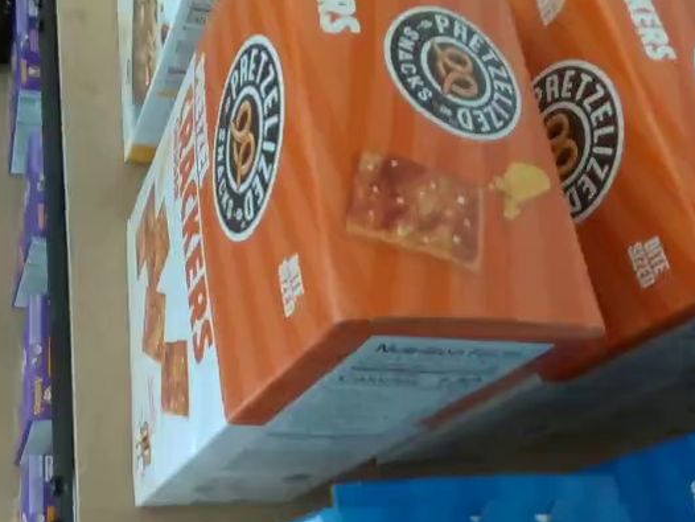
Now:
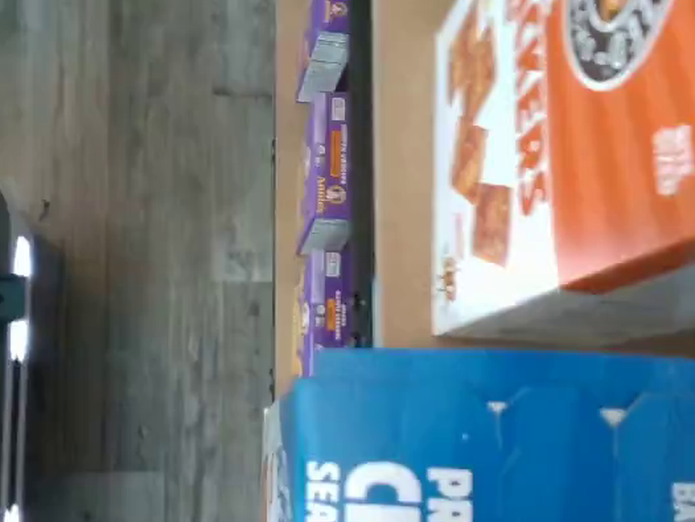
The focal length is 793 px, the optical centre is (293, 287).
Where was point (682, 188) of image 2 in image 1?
[297, 307]
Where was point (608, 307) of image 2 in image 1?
[279, 442]
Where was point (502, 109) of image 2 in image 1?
[176, 272]
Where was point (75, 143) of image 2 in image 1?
out of view
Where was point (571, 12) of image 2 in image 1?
[216, 181]
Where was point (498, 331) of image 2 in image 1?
[196, 490]
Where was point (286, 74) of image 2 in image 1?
[1, 280]
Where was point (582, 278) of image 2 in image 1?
[243, 408]
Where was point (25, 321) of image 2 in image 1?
out of view
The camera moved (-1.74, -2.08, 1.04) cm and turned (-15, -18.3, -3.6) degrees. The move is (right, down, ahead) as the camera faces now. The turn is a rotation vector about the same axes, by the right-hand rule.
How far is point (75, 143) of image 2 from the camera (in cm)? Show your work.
In image 1: out of view, so can't triangulate
Estimated depth ~ 108.1 cm
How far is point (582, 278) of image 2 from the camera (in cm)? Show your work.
In image 1: (243, 408)
Lens distortion: small
Without the rotation = (243, 408) rotated by (15, 18.3, 3.6) degrees = (501, 203)
Parallax in x = 501 - 582 = -81 px
Pixels from centre = 501 - 293 = 208 px
Depth = (focal length * move right - pixels from centre * move ahead) / parallax = (793 * (-1.74) - 208 * 1.04) / (-81) = (-1379.82 - 216.32) / (-81) = -1596.14 / (-81) = 19.7 cm
